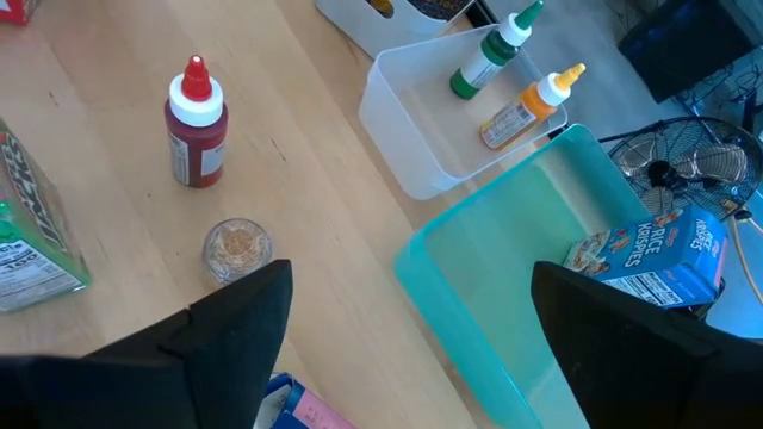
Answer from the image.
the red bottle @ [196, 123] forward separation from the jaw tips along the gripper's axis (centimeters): 12
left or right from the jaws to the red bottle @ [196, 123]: left
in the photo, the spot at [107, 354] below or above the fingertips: below
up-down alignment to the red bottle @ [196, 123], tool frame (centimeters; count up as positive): 3
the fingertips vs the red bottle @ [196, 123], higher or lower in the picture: lower
